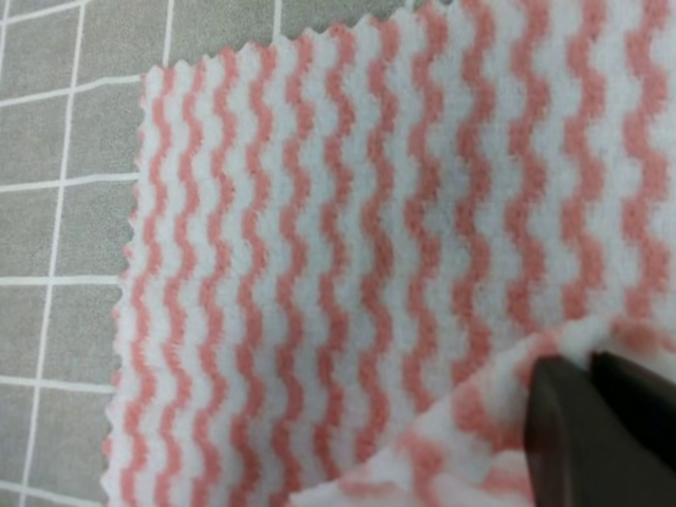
In camera coordinates, the spot at (385, 444) has a depth of 18 cm.
In camera coordinates, the spot at (177, 142) has a depth of 23 cm.
In camera coordinates, the spot at (98, 149) has a depth of 25 cm.
In camera coordinates, the spot at (106, 295) has a depth of 24 cm.
In camera coordinates, the spot at (109, 267) has a depth of 24 cm.
In camera coordinates, the spot at (102, 450) has a depth of 23 cm.
Relative to the camera, the spot at (69, 70) sits at a depth of 26 cm.
The spot at (102, 450) lies at a distance from the spot at (69, 70) of about 15 cm.
